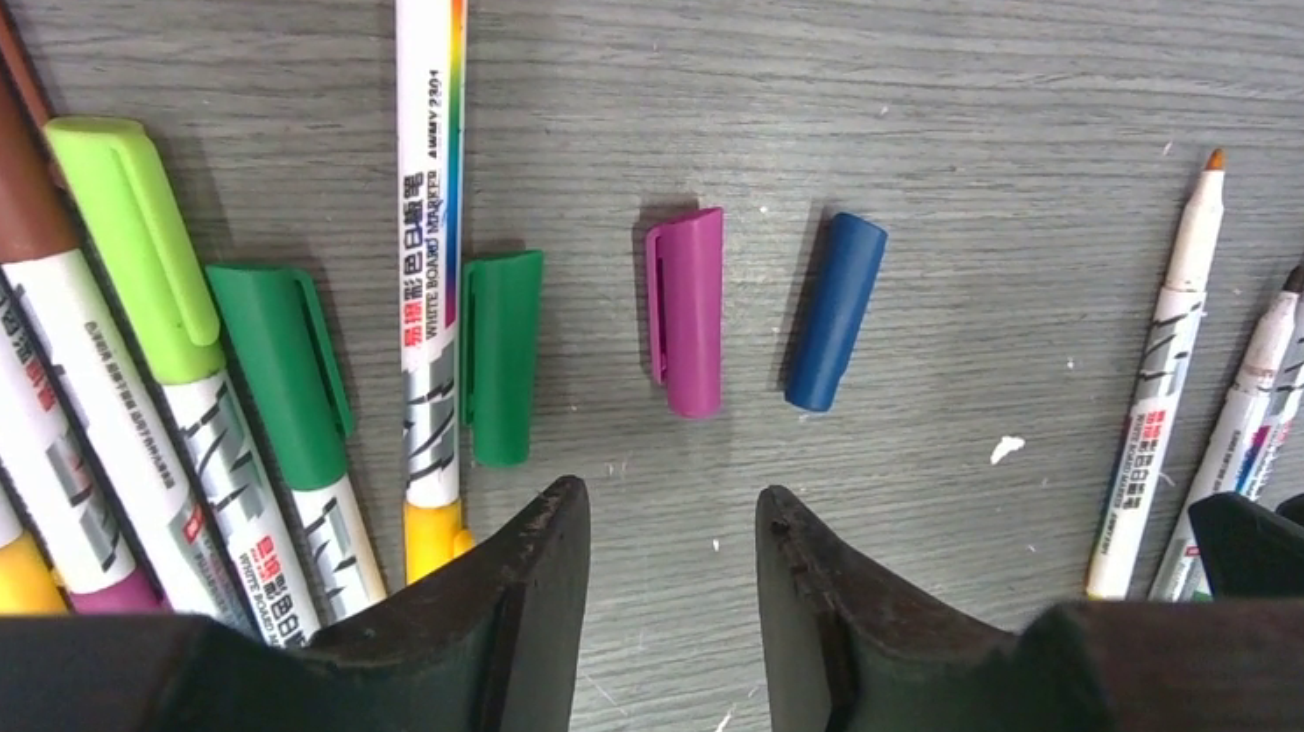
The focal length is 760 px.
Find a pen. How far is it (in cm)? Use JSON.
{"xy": [1185, 289], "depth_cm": 18.9}
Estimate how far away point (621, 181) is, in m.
0.143
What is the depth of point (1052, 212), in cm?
17.7
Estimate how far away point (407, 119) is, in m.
0.121
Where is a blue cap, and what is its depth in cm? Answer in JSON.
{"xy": [854, 237], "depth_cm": 15.2}
